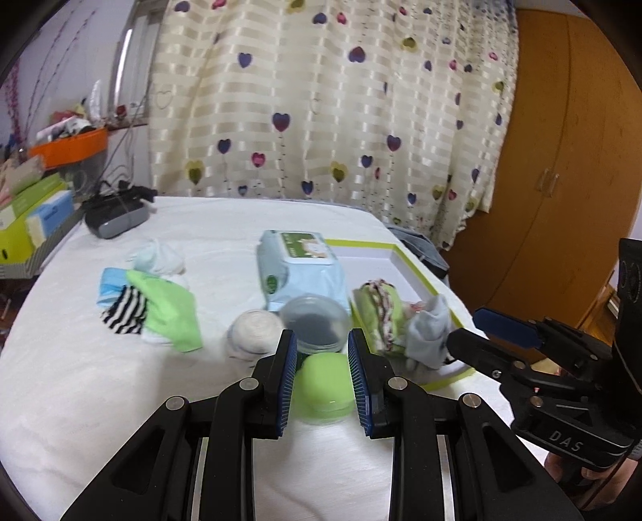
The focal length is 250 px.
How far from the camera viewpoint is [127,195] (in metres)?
0.368

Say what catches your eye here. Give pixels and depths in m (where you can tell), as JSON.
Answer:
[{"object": "wooden wardrobe", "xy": [562, 160]}, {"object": "green lid", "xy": [325, 387], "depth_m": 0.173}, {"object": "clear jar", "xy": [315, 325]}, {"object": "wipes pack", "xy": [301, 273], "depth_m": 0.274}, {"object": "rolled cream sock", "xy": [255, 331], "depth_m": 0.182}]

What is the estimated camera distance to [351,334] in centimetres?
11.6

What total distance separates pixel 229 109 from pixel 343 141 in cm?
37.9

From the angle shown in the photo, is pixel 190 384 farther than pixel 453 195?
No

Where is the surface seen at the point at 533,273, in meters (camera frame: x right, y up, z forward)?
(0.828, -0.006, 0.696)

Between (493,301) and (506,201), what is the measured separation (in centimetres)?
43.9

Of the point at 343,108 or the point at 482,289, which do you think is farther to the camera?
the point at 482,289

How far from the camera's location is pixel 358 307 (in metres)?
0.323

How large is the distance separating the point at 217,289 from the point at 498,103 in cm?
117.6

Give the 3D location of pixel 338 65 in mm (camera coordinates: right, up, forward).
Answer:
(53, 631, 556)

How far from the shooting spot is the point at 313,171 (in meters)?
0.743

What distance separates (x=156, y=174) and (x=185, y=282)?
43.1 cm

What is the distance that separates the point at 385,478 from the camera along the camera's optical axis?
0.157 m

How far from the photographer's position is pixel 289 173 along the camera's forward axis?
29.68 inches

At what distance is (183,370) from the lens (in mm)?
208

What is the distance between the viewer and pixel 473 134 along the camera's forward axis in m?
0.756

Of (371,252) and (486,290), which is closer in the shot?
(371,252)
